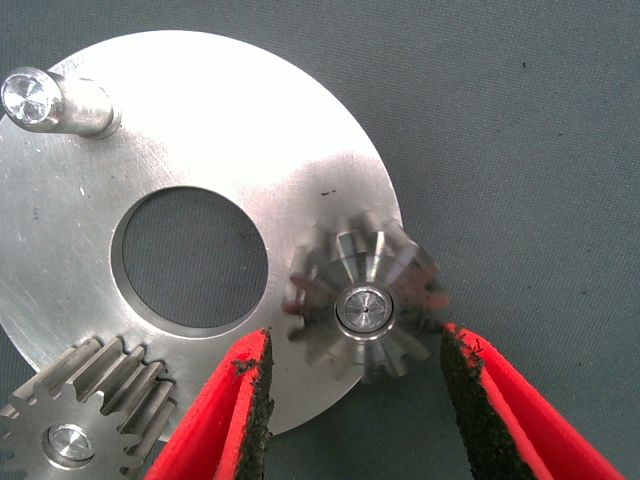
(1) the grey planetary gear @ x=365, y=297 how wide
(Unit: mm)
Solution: Around 37 mm, I'd say.
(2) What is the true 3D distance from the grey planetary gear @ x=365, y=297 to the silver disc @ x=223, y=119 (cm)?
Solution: Roughly 6.4 cm in a straight line.
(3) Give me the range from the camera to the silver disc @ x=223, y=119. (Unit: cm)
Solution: 10.9 cm or so.
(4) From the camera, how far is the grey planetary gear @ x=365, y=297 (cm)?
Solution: The grey planetary gear @ x=365, y=297 sits about 9.3 cm away.
